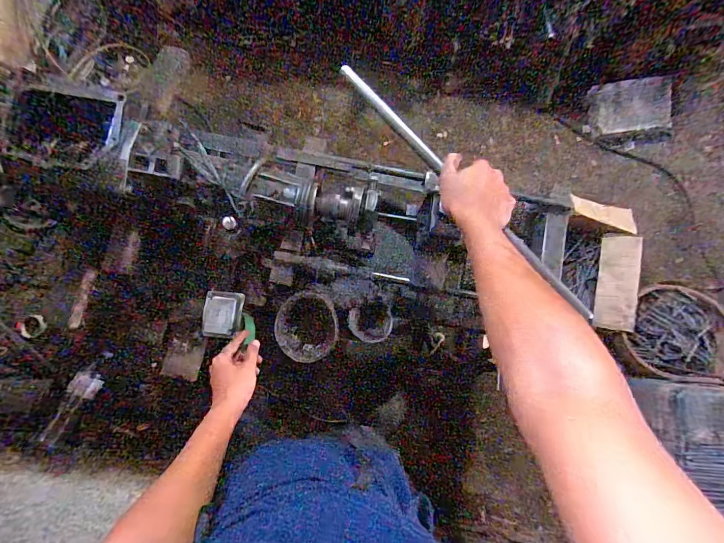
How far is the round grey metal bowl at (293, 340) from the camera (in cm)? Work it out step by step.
Endpoints: (306, 289), (306, 363)
Actual span ≈ 13.7 cm
Span in pixels = 363 − 289 = 74 px
Focal length ≈ 380 px
Depth = focal length × actual span ÷ span in pixels = 380 × 13.7 ÷ 74 = 70.4 cm
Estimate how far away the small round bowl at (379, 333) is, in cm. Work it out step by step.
Endpoints: (347, 321), (394, 321)
Actual span ≈ 8.4 cm
Span in pixels = 394 − 347 = 47 px
Depth = focal length × actual span ÷ span in pixels = 380 × 8.4 ÷ 47 = 67.9 cm
